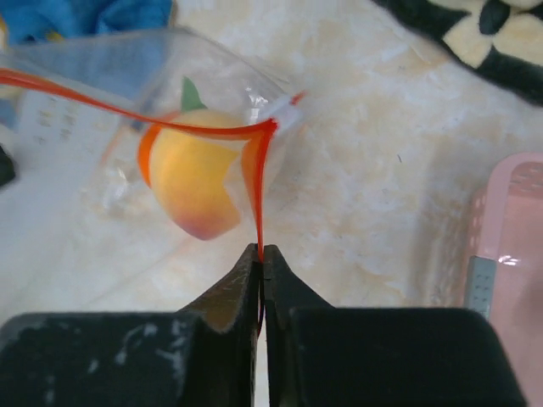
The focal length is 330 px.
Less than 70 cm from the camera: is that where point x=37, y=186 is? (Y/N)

Y.

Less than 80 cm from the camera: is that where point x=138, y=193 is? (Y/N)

Y.

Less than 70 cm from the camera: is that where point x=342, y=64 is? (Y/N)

Y.

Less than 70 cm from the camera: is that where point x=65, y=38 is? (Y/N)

Y.

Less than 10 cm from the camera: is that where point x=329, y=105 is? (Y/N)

N.

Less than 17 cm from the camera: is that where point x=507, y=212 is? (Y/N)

N.

